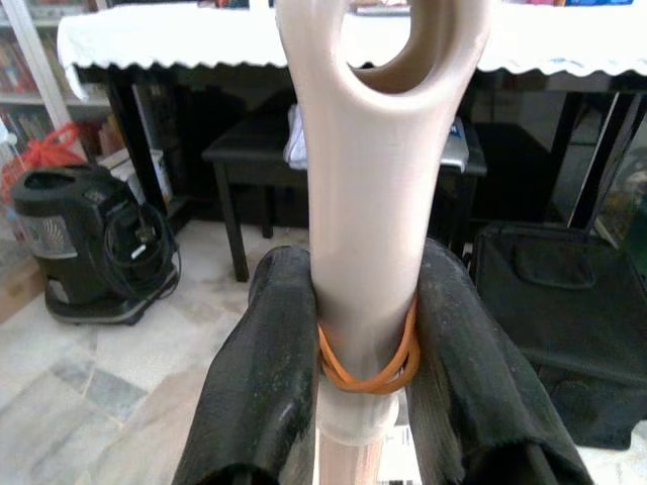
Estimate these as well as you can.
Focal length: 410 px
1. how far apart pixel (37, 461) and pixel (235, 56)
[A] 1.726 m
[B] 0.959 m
[B]
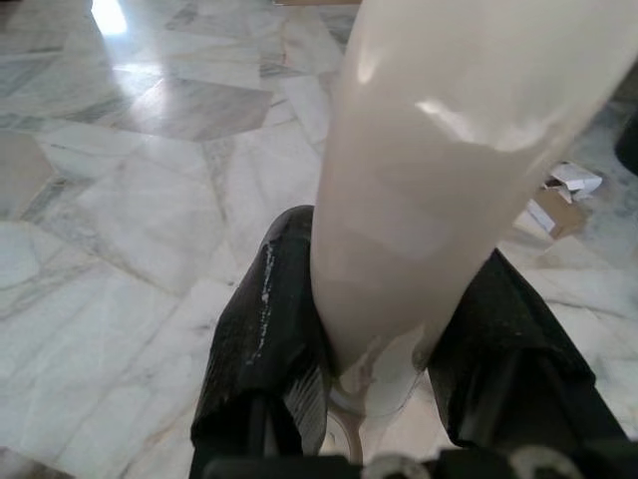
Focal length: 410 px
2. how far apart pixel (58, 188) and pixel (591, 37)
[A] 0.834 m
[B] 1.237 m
[B]
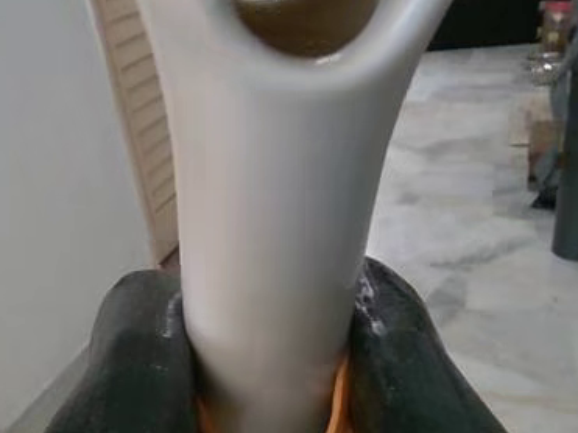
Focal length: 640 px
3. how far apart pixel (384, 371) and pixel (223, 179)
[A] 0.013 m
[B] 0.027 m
[B]
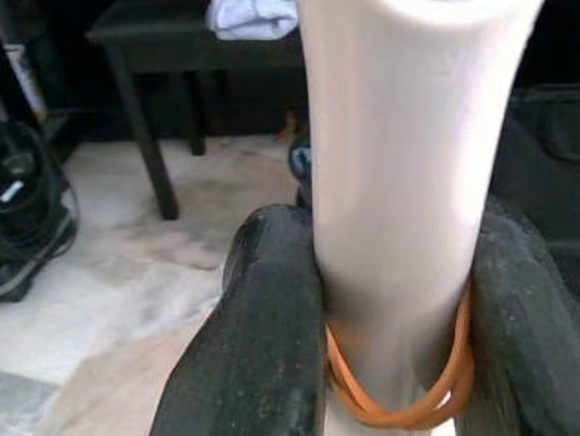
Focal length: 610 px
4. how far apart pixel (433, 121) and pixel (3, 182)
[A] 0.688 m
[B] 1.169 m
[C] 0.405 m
[B]
